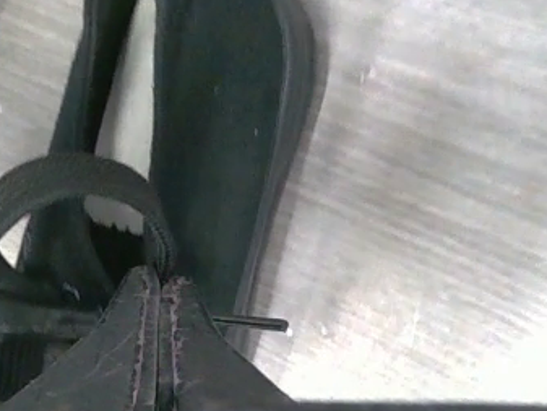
Estimate depth: the shoe at (221, 124). [mm] Number only.
Answer: 184
how about the spot at pixel (439, 57), is it farther than 110 millimetres from the camera
Write 1 for yes and 0 for no.
Answer: 1
Which sits in front relative to the camera, the spot at pixel (75, 405) or the spot at pixel (258, 246)?
Answer: spot at pixel (75, 405)
Verify: the spot at pixel (177, 211) has smaller depth from the camera than the spot at pixel (18, 348). Write 1 for yes and 0 for no.
Answer: 0
